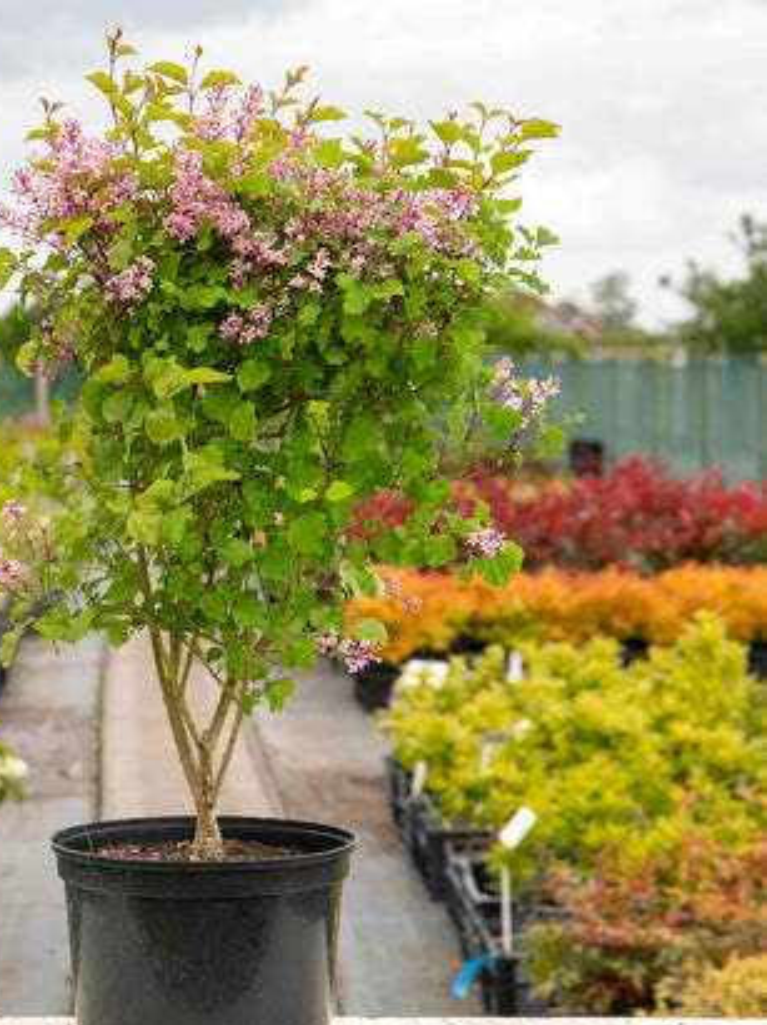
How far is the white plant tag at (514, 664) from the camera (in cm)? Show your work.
Opposite edges: (516, 649), (514, 682)
Real size ~ 12.5 cm
Size in pixels = sqrt((516 - 514)**2 + (682 - 649)**2) = 33 px
Focal length ~ 1740 px
Depth = focal length * real size / size in pixels = 1740 * 12.5 / 33 = 659.1 cm
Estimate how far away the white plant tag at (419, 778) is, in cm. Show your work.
Opposite edges: (421, 760), (416, 796)
Real size ~ 13.0 cm
Size in pixels = sqrt((421 - 416)**2 + (796 - 760)**2) = 36 px
Depth = focal length * real size / size in pixels = 1740 * 13.0 / 36 = 628.3 cm
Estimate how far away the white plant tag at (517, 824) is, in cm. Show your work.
Opposite edges: (532, 809), (502, 846)
Real size ~ 11.4 cm
Size in pixels = sqrt((532 - 502)**2 + (846 - 809)**2) = 48 px
Depth = focal length * real size / size in pixels = 1740 * 11.4 / 48 = 413.2 cm
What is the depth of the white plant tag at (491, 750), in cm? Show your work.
Opposite edges: (500, 737), (481, 769)
Real size ~ 13.0 cm
Size in pixels = sqrt((500 - 481)**2 + (769 - 737)**2) = 37 px
Depth = focal length * real size / size in pixels = 1740 * 13.0 / 37 = 611.4 cm
